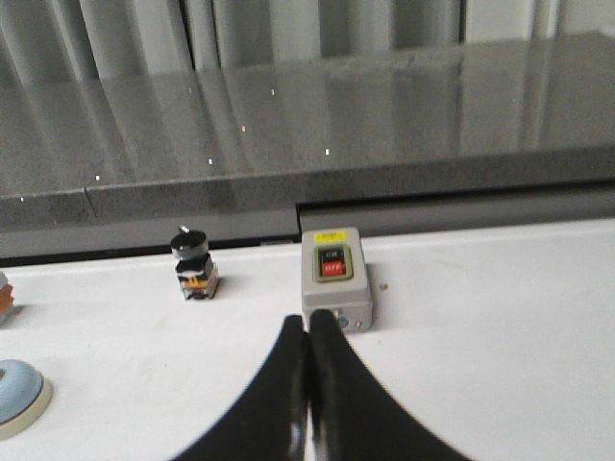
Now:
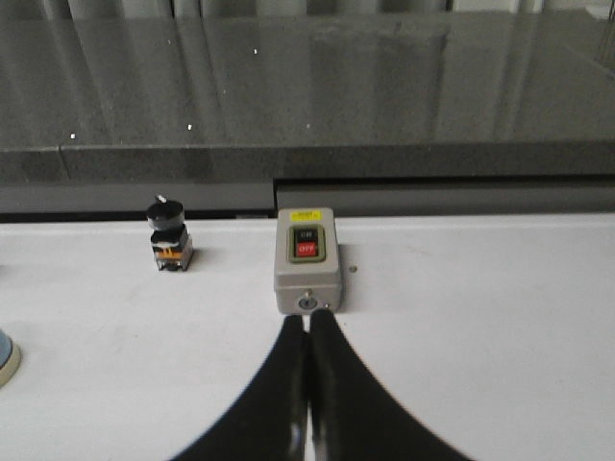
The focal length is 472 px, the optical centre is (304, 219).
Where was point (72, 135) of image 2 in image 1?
[97, 177]
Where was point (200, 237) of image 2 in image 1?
[225, 266]
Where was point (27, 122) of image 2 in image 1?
[55, 168]
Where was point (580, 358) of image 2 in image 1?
out of view
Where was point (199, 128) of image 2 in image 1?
[220, 161]
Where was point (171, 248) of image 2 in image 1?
[196, 276]
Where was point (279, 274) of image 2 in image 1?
[306, 294]
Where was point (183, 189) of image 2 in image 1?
[206, 220]
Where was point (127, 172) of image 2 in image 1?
[151, 207]
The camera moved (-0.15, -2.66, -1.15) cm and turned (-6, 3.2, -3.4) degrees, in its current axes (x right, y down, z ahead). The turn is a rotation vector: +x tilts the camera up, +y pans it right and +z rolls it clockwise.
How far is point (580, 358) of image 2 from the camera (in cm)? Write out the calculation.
Same point in image 1: out of view, so can't triangulate
Depth by eye ≈ 38.2 cm
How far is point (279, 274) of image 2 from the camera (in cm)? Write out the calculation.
Same point in image 1: (306, 294)
Lens distortion: small
With the camera's turn undone = (306, 294) rotated by (6, -3.2, 3.4) degrees = (277, 243)
Shift in y = 243 - 274 = -31 px
Pixels from centre = 243 - 219 = 24 px
Depth = (focal length × move down - pixels from centre × move ahead) / shift = (472 × (-2.66) - 24 × (-1.15)) / (-31) = (-1255.52 - (-27.6)) / (-31) = -1227.92 / (-31) = 39.6 cm
